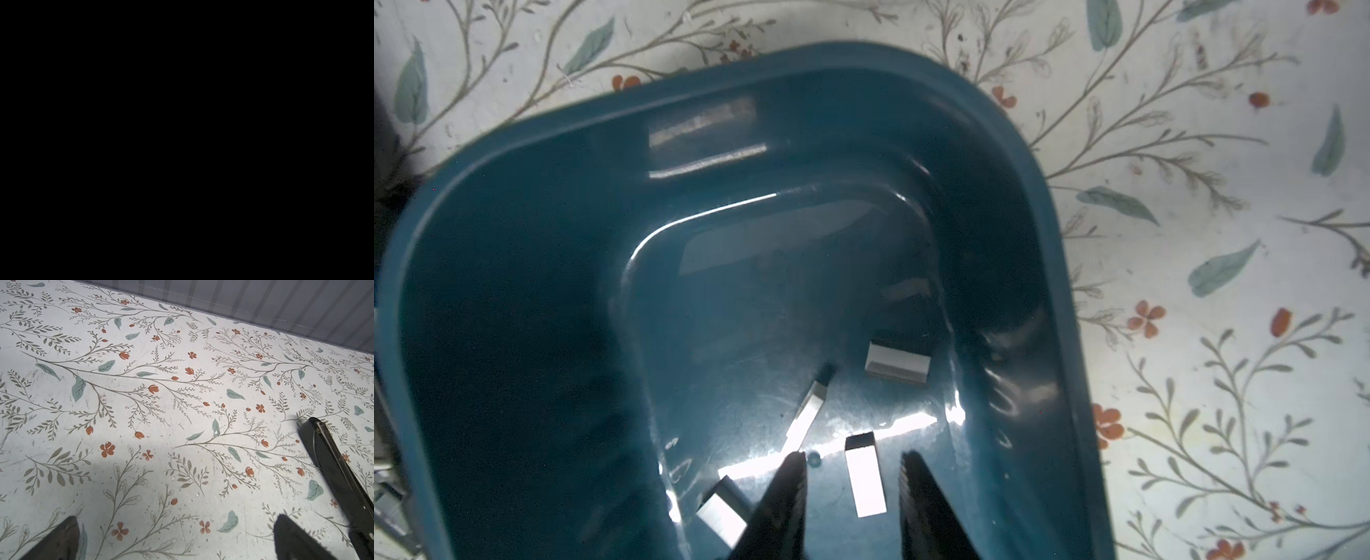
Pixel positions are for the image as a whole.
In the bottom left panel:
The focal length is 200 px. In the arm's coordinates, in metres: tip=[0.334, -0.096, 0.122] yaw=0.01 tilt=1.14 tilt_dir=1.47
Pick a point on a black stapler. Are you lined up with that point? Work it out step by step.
Black stapler: pixel (345, 487)
Going straight down, the gripper lands at: (148, 551)
Gap right in the image ≈ 0.238 m
Gap up in the image ≈ 0.063 m
Image right, in the arm's axes = (cos(yaw), sin(yaw)) = (cos(0.01), sin(0.01)) = (1.000, 0.010)
Image up, in the arm's axes = (-sin(yaw), cos(yaw)) = (-0.010, 1.000)
Move = gap right * image right + gap up * image up = 0.238 * (1.000, 0.010) + 0.063 * (-0.010, 1.000) = (0.237, 0.065) m
Goal = tip + move = (0.334, -0.096) + (0.237, 0.065) = (0.571, -0.031) m
Distance to move = sqrt(0.237^2 + 0.065^2) = 0.246 m
Lined up (within 0.02 m)? 0.246 >= 0.02, so no
